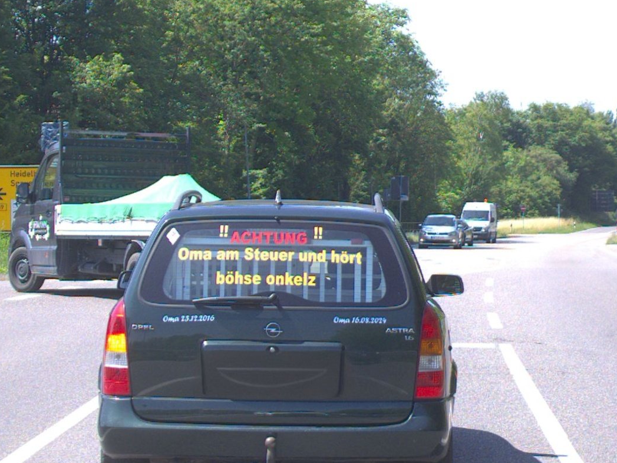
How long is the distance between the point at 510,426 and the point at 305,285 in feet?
13.1

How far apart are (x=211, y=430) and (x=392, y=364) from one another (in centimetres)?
83

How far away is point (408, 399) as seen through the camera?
8.79 metres

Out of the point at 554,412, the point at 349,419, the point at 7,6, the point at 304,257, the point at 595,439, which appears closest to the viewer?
the point at 349,419

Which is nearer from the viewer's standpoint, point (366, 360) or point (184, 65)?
point (366, 360)

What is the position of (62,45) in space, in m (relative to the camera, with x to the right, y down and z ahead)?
(-8.50, -6.37, 70.01)

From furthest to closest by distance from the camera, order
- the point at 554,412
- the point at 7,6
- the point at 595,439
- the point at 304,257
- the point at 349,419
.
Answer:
the point at 7,6, the point at 554,412, the point at 595,439, the point at 304,257, the point at 349,419

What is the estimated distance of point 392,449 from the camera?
8.72 meters

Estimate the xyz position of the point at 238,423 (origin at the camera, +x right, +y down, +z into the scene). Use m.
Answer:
(-0.30, 0.82, 8.71)

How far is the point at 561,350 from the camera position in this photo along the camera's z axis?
19.6m

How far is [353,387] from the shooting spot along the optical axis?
8725 millimetres

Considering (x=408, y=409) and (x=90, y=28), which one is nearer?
(x=408, y=409)

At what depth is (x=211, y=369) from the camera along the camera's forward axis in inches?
345

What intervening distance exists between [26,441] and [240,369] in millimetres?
3504

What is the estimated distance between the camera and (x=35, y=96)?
226 feet

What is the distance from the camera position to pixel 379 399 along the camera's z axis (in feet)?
28.8

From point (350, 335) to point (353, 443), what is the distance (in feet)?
1.53

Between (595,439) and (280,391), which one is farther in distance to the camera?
(595,439)

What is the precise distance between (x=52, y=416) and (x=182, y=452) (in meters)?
4.67

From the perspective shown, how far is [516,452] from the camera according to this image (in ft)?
38.6

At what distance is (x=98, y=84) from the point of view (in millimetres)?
71600

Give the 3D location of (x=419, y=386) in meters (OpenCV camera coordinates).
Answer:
(0.48, 0.67, 8.75)

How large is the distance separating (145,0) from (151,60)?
86.3 inches
